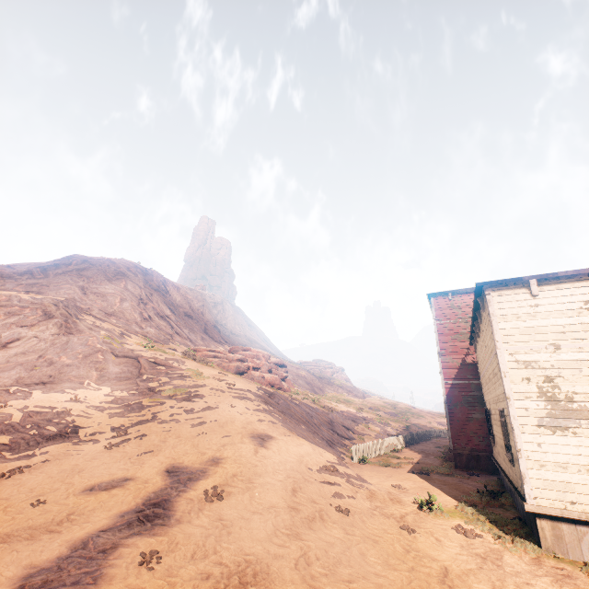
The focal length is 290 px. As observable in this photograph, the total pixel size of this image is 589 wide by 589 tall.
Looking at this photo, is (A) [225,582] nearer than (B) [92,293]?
Yes

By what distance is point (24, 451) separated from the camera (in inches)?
431

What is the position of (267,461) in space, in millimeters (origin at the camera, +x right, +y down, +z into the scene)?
(-984, 6053, 10672)

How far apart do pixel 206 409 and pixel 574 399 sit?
561 inches

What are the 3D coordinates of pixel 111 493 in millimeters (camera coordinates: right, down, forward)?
(-5079, 5539, 8188)

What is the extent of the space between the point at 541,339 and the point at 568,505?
13.6ft

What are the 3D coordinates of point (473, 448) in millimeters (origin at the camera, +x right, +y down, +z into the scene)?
(10618, 9144, 17469)

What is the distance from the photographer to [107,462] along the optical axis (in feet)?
33.4

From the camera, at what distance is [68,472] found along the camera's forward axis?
31.3 ft

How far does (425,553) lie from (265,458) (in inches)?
224

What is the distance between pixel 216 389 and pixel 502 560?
578 inches

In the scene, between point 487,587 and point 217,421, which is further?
point 217,421

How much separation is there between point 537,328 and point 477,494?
7.45 m

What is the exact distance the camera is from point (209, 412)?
14.7 m

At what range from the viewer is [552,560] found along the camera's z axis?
6914mm

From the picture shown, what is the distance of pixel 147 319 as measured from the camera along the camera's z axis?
113 feet

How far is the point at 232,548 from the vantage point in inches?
238

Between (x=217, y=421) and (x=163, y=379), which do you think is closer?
(x=217, y=421)

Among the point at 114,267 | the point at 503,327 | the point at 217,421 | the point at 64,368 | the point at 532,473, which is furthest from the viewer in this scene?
the point at 114,267

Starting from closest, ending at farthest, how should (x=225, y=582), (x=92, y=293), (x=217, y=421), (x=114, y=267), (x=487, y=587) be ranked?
(x=225, y=582) → (x=487, y=587) → (x=217, y=421) → (x=92, y=293) → (x=114, y=267)

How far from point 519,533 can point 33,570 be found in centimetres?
1178

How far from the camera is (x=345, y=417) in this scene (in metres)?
32.2

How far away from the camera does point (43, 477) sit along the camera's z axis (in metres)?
9.36
